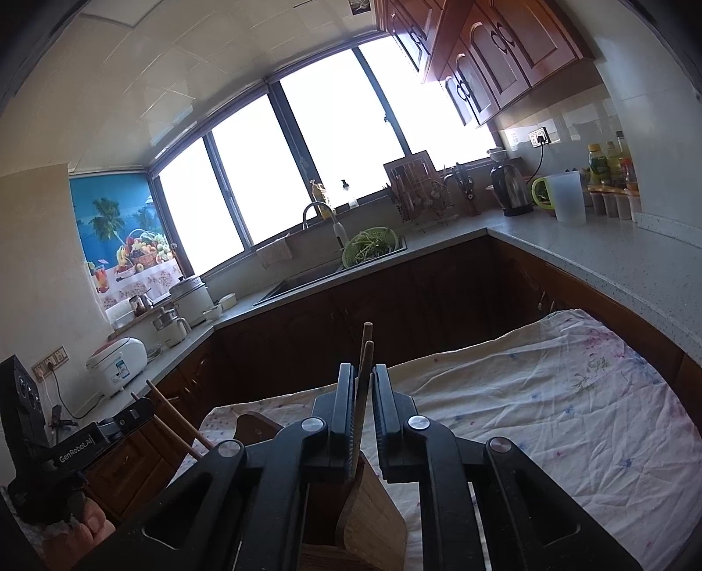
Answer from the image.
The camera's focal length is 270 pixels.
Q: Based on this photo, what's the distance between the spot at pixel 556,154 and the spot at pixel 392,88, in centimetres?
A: 114.3 centimetres
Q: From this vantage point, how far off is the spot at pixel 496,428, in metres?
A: 0.264 metres
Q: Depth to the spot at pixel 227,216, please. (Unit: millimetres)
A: 1858 millimetres
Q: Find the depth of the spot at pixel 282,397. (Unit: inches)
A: 19.0 inches
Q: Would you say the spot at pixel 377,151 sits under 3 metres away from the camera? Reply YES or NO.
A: YES
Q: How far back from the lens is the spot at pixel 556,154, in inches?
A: 34.9 inches
